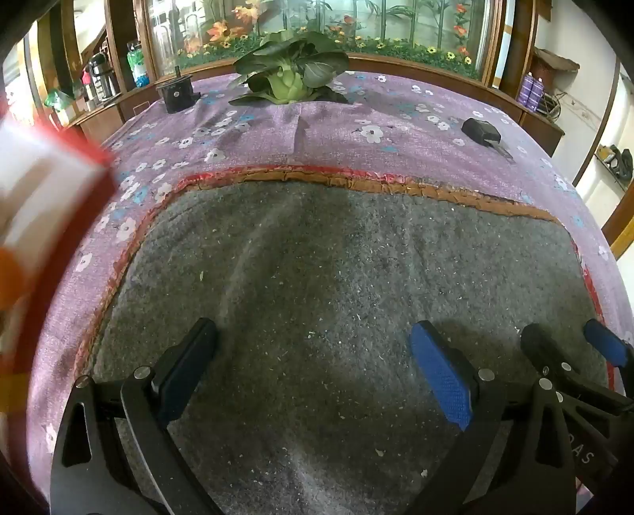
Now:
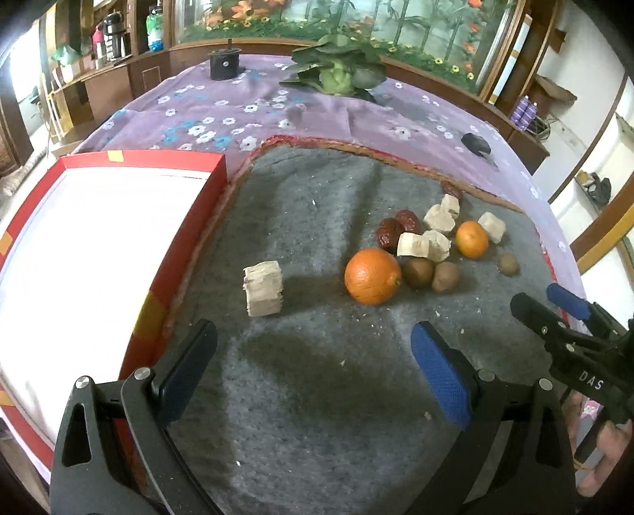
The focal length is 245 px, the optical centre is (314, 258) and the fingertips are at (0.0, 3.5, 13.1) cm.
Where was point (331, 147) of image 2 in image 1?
[248, 178]
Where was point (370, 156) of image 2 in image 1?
[304, 180]
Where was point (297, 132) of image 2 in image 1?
[218, 165]
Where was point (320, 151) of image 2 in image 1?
[231, 188]
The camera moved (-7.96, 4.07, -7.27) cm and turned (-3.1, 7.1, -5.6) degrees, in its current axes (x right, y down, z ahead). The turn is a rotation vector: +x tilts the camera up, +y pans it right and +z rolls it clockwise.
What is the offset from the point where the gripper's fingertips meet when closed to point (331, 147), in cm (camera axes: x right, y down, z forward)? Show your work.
In image 1: (248, 178)
Lens distortion: small
Corrected for the turn = (248, 178) rotated by (3.1, -7.1, 5.6) degrees = (222, 151)
Parallax in x = 222 - 331 = -109 px
Pixels from centre = 222 - 314 = -92 px
Depth = (focal length × move right - pixels from centre × move ahead) / parallax = (245 × (-7.96) - (-92) × (-7.27)) / (-109) = (-1950.2 - 668.84) / (-109) = -2619.04 / (-109) = 24.0 cm
Right of the camera ≈ 1.8 cm
Down from the camera ≈ -11.8 cm
Offset = (right, down, depth) - fingertips = (1.8, -11.8, 24.0) - (0.0, 3.5, 13.1) = (1.8, -15.3, 10.9) cm
Between the fingers? no
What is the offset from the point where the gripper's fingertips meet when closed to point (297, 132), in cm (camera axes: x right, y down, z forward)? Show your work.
In image 1: (218, 165)
Lens distortion: large, but it has little effect on this depth
Corrected for the turn = (218, 165) rotated by (3.1, -7.1, 5.6) degrees = (189, 132)
Parallax in x = 189 - 297 = -108 px
Pixels from centre = 189 - 314 = -125 px
Depth = (focal length × move right - pixels from centre × move ahead) / parallax = (245 × (-7.96) - (-125) × (-7.27)) / (-108) = (-1950.2 - 908.75) / (-108) = -2858.95 / (-108) = 26.5 cm
Right of the camera ≈ -2.0 cm
Down from the camera ≈ -15.1 cm
Offset = (right, down, depth) - fingertips = (-2.0, -15.1, 26.5) - (0.0, 3.5, 13.1) = (-2.0, -18.6, 13.4) cm
Between the fingers? no
